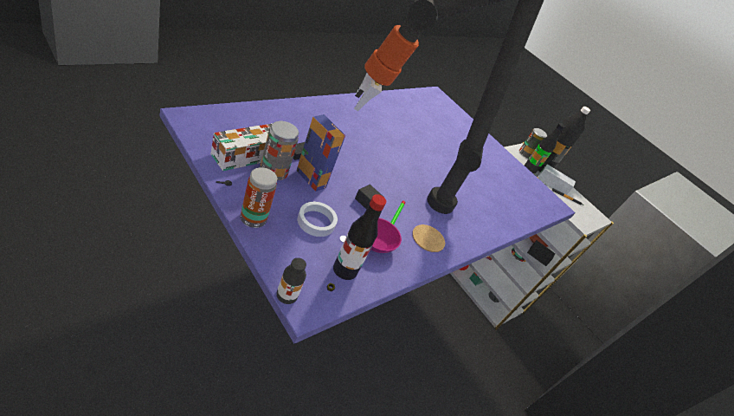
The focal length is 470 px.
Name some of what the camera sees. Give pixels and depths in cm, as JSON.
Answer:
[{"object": "coaster", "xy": [428, 238], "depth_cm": 125.5}, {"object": "bottle", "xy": [359, 240], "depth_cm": 97.9}]

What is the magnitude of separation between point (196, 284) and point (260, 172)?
1.02 meters

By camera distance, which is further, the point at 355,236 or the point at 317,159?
the point at 317,159

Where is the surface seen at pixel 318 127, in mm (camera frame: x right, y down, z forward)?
(-121, -198, 1158)

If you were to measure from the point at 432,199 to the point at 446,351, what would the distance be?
946 millimetres

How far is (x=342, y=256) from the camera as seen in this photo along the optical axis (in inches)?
40.60

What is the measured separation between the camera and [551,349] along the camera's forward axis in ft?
7.33

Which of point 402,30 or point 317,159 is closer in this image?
point 402,30

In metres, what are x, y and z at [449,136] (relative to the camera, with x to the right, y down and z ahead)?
(0.300, -0.259, 1.694)

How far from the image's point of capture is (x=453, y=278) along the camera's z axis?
235.4 centimetres

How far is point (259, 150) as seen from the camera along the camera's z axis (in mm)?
1211

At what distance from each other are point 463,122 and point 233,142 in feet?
3.18

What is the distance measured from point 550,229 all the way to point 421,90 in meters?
0.79

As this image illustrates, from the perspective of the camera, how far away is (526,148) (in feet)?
6.65

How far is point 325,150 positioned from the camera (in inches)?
45.85

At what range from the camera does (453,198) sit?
4.413ft

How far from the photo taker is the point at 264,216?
1.06 m
